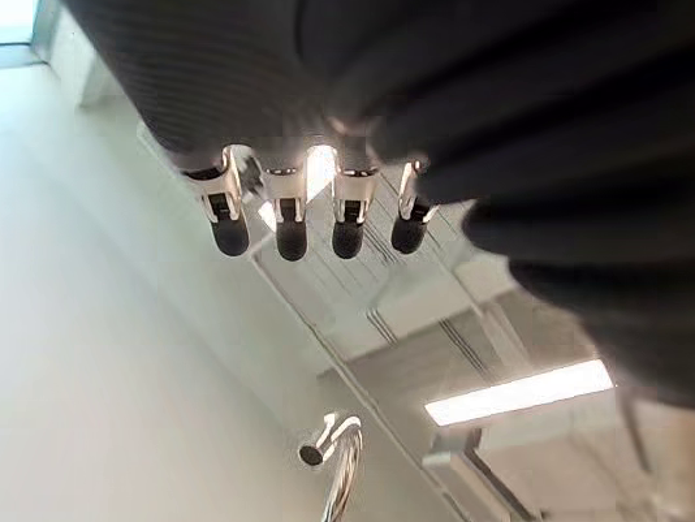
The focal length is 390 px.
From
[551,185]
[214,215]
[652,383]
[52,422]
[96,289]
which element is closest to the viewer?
[551,185]

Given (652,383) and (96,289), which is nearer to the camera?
(652,383)

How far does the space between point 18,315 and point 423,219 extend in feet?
5.590

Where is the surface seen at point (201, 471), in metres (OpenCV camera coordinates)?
(-0.575, 0.827, 1.558)

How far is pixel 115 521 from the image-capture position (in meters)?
1.311

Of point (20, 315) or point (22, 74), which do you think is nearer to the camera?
point (20, 315)

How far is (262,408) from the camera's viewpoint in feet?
6.078

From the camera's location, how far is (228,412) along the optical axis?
1.735 m

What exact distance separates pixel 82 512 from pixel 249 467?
61.6cm

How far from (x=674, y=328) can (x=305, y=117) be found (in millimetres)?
76

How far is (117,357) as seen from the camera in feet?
5.014

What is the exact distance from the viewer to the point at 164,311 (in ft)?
5.681

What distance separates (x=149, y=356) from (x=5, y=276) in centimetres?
57.6

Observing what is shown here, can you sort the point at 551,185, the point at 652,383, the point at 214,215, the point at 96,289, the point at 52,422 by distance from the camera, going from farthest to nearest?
the point at 96,289
the point at 52,422
the point at 214,215
the point at 652,383
the point at 551,185

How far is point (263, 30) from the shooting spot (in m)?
0.064

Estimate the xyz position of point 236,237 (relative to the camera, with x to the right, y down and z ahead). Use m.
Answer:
(-0.044, -0.009, 0.153)

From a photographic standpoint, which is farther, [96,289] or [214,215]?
[96,289]

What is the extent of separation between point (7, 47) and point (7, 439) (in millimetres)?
1680

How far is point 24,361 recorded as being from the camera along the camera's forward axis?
1.324 metres

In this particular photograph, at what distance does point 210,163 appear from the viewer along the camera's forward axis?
97 mm

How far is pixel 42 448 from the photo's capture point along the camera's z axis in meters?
1.263

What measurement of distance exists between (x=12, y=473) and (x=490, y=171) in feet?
5.512

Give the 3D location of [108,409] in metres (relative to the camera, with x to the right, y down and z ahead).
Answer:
(-0.873, 0.541, 1.435)
